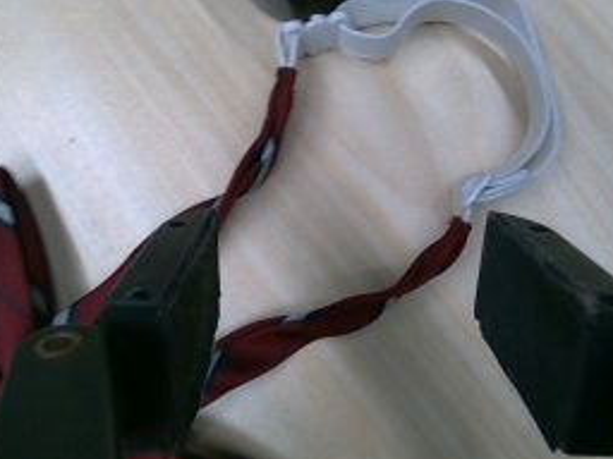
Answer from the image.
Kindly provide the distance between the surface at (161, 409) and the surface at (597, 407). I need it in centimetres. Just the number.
5.9

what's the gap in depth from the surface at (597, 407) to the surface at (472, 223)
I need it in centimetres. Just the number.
7.0

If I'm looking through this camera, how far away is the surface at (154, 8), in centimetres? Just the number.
15.0

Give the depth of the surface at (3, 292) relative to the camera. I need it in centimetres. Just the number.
14.1

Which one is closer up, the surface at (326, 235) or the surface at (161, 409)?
surface at (161, 409)

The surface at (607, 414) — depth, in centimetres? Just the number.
7.3

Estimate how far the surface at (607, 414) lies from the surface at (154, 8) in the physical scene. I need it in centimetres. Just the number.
14.7

